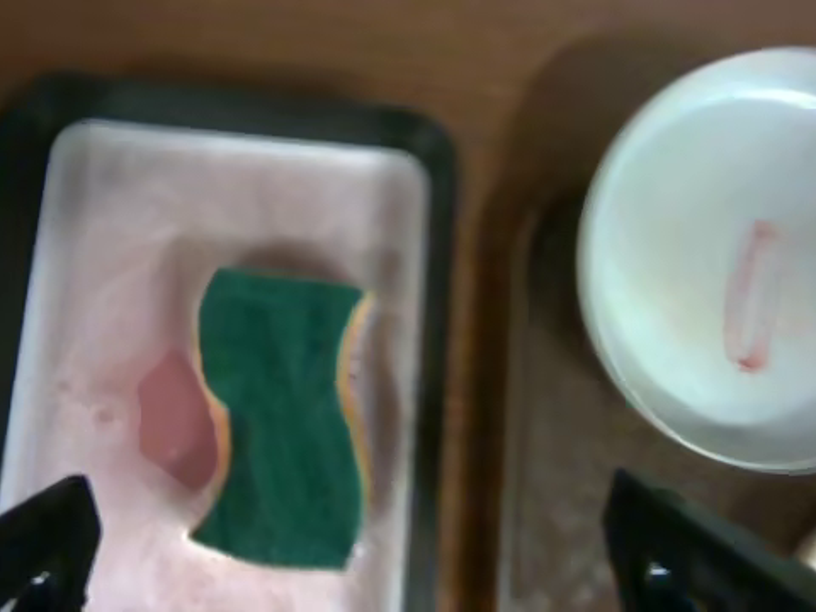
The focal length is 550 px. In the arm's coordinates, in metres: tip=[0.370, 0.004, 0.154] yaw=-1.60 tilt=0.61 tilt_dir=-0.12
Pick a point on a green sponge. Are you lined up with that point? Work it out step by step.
Green sponge: at (281, 417)
Going straight down, the gripper lands at: (330, 438)
Error right in the image: about -0.020 m
Error up in the image: about 0.007 m
Image right, in the arm's axes = (cos(yaw), sin(yaw)) = (cos(-1.60), sin(-1.60)) = (-0.029, -1.000)
Image up, in the arm's axes = (-sin(yaw), cos(yaw)) = (1.000, -0.029)
Move = error right * image right + error up * image up = -0.020 * (-0.029, -1.000) + 0.007 * (1.000, -0.029) = (0.008, 0.020) m
Target = tip + move = (0.370, 0.004) + (0.008, 0.020) = (0.378, 0.024) m
Distance to move = sqrt(0.008^2 + 0.020^2) = 0.022 m
Lined up (within 0.02 m)? 0.022 >= 0.02, so no
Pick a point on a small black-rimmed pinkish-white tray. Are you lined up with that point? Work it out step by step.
Small black-rimmed pinkish-white tray: at (14, 203)
Going straight down, the gripper lands at: (330, 438)
Error right in the image: about -0.142 m
Error up in the image: about 0.099 m
Image right, in the arm's axes = (cos(yaw), sin(yaw)) = (cos(-1.60), sin(-1.60)) = (-0.029, -1.000)
Image up, in the arm's axes = (-sin(yaw), cos(yaw)) = (1.000, -0.029)
Move = error right * image right + error up * image up = -0.142 * (-0.029, -1.000) + 0.099 * (1.000, -0.029) = (0.103, 0.139) m
Target = tip + move = (0.370, 0.004) + (0.103, 0.139) = (0.473, 0.143) m
Distance to move = sqrt(0.103^2 + 0.139^2) = 0.173 m
Lined up (within 0.02 m)? 0.173 >= 0.02, so no
